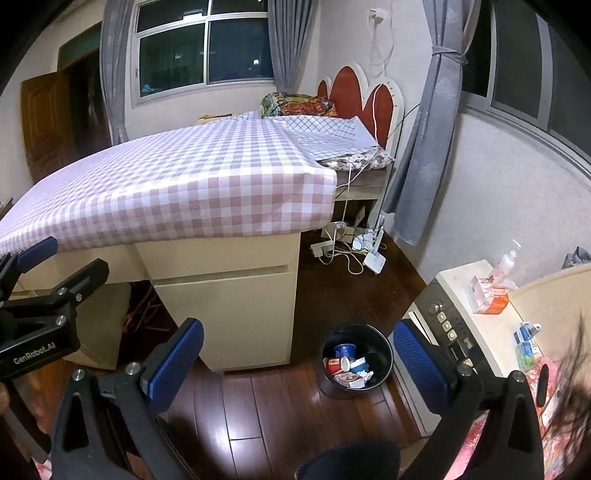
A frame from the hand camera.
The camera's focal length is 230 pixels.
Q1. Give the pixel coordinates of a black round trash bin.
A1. [384, 355]

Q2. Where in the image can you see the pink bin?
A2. not in the image

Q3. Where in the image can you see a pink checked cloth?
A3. [177, 185]

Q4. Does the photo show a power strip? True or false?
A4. true

